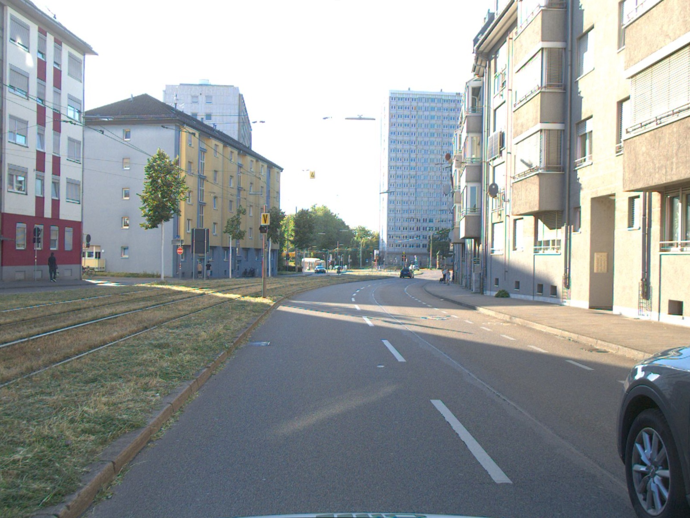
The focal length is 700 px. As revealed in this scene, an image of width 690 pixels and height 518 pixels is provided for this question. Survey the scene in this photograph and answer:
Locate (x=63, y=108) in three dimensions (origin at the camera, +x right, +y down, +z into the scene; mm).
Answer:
(-19120, -9687, 46904)

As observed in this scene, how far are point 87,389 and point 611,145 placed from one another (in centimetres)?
1761

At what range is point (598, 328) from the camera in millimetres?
15469

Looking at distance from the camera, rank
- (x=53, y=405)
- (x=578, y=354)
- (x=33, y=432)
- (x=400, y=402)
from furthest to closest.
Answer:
(x=578, y=354)
(x=400, y=402)
(x=53, y=405)
(x=33, y=432)

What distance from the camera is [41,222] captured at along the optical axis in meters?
44.2

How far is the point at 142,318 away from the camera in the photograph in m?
16.3

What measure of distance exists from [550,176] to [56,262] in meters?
32.2

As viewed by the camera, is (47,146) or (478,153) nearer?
(478,153)

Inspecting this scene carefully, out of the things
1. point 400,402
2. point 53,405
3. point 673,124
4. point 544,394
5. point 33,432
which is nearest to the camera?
point 33,432

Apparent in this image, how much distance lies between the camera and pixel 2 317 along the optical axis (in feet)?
51.8

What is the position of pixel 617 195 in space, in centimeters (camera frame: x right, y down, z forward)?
(786, -175, 2018)

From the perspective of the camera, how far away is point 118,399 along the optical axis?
6865mm

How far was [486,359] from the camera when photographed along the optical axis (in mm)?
11063

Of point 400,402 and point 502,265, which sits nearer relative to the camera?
point 400,402

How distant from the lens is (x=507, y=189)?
32076mm

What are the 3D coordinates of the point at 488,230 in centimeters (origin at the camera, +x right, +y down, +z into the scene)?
(734, -139, 3578)

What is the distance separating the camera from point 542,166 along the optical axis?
2476 cm

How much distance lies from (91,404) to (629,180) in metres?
14.8

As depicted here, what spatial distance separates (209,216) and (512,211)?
53.1 meters

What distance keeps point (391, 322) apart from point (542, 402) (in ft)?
31.6

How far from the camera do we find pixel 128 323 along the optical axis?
14982 mm

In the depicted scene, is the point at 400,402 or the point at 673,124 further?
the point at 673,124

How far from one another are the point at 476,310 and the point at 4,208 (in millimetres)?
29587
